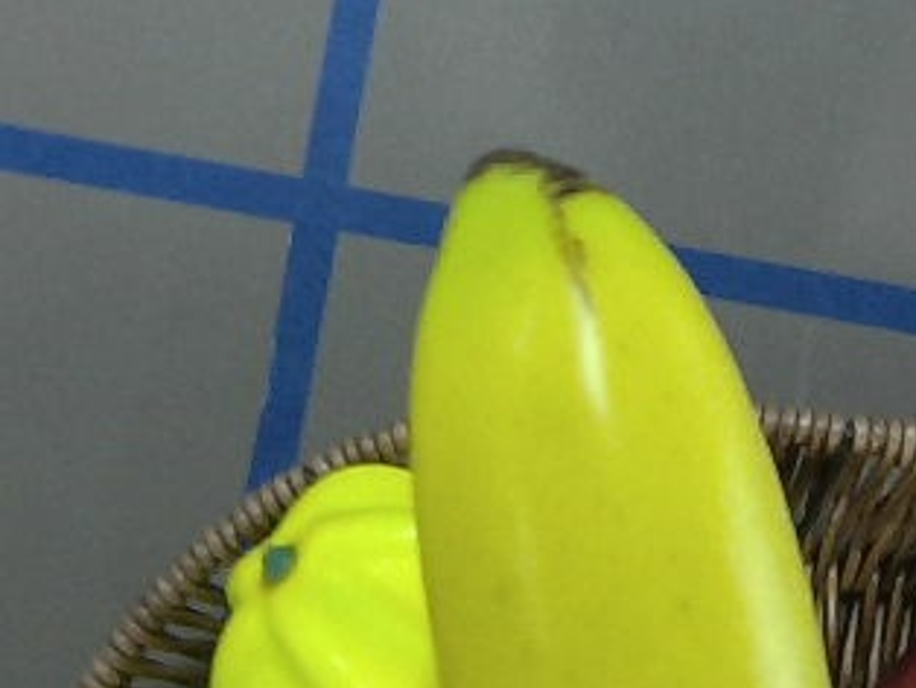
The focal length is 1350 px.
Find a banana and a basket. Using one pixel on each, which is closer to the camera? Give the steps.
Banana: at (614, 581), depth ≈ 12.6 cm
Basket: at (914, 514), depth ≈ 26.5 cm
Comparison: 12.6 < 26.5
Answer: banana
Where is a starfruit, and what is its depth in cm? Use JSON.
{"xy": [322, 674], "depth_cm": 21.7}
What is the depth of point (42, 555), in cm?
29.7
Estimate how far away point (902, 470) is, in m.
0.257
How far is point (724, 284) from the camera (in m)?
0.301
